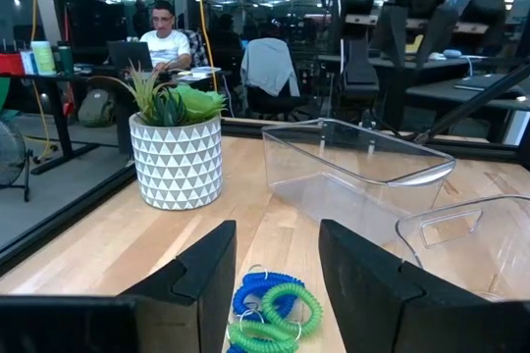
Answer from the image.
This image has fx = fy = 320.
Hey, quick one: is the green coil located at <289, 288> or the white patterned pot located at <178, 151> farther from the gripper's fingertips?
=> The white patterned pot
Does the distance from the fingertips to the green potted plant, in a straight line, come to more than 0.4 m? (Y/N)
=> N
